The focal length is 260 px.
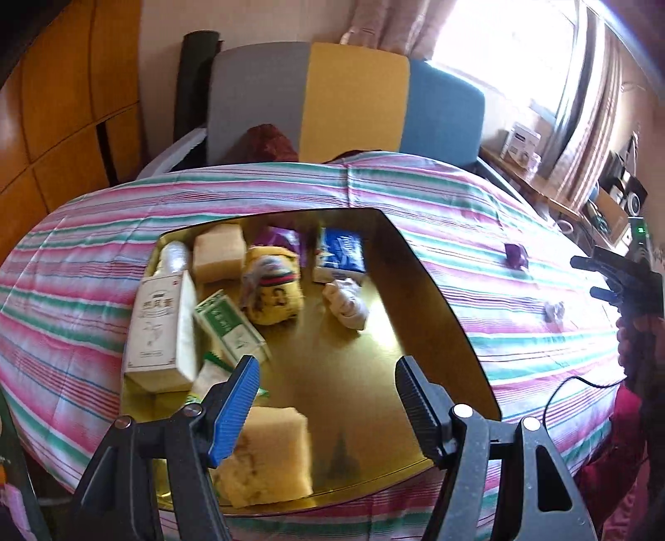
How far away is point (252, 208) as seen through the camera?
1.217 feet

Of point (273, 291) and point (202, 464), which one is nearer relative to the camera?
point (202, 464)

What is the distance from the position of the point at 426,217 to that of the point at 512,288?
0.641 feet

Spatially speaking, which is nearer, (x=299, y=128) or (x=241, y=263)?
(x=241, y=263)

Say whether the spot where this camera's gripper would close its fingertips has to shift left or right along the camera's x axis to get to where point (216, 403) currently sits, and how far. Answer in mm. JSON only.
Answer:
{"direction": "left", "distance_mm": 39}

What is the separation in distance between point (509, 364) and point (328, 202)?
357 millimetres

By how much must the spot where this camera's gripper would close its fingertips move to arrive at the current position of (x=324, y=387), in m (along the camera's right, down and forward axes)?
(-0.002, 0.049, 0.078)

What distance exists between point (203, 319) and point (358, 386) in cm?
14.7

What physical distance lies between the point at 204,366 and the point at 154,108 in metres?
1.427

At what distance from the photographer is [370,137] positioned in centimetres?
83.4

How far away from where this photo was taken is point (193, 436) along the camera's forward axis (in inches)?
2.42

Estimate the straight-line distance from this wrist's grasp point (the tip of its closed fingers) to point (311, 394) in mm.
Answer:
92

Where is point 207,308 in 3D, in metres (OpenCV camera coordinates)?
(-0.104, 0.017, 0.206)

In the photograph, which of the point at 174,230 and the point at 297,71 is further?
the point at 297,71

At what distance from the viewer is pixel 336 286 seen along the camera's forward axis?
0.792 feet

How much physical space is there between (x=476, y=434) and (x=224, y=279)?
0.249m

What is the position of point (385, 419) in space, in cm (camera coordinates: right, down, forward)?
(5.0, 11.0, 19.4)

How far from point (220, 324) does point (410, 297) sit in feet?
0.631

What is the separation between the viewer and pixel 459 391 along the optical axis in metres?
0.194

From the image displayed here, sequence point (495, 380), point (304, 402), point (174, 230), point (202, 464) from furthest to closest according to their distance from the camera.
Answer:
point (174, 230) > point (495, 380) > point (304, 402) > point (202, 464)

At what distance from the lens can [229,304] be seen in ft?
0.685

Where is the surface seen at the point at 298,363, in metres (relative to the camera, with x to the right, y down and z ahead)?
(-0.026, 0.065, 0.221)

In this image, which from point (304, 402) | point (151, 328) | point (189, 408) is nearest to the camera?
point (189, 408)

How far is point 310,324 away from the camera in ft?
0.815

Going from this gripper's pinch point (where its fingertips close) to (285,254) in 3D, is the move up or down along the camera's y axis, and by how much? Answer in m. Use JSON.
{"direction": "up", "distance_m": 0.068}

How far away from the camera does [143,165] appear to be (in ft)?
3.195

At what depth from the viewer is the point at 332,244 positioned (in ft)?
0.928
